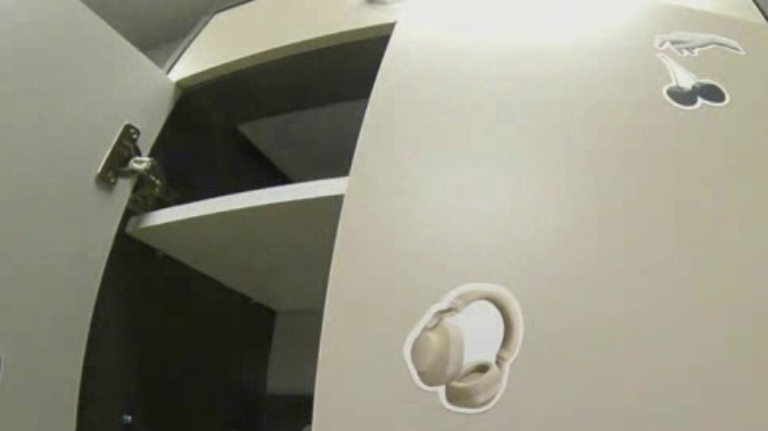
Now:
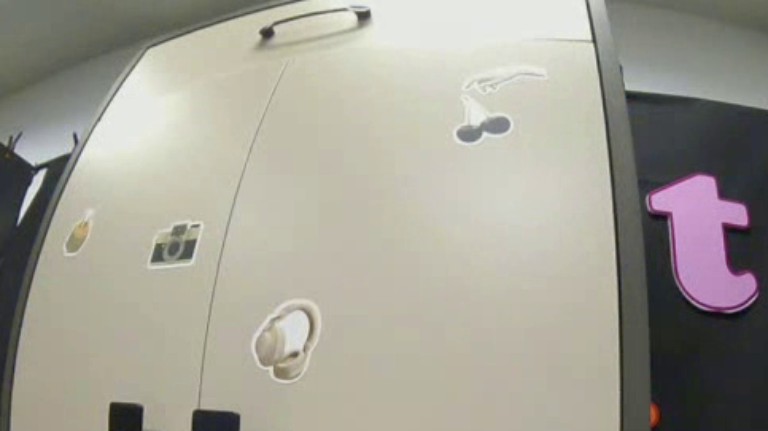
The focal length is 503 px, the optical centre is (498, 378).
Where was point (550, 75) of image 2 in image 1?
[744, 49]
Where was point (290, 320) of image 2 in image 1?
[469, 314]
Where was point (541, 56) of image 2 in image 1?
[723, 29]
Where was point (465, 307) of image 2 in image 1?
[725, 310]
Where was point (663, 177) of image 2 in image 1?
hidden
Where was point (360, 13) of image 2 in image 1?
out of view
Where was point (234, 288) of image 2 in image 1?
[376, 274]
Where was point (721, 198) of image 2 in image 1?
out of view
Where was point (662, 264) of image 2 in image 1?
out of view
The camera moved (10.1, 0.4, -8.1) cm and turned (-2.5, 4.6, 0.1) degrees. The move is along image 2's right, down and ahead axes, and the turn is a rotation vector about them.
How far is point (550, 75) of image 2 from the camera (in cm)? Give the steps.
In image 1: (744, 49)
Lens distortion: too large to triangulate
Estimated depth ≈ 31.7 cm
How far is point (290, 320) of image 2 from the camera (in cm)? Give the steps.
In image 1: (469, 314)
Lens distortion: too large to triangulate
Estimated depth ≈ 29.0 cm
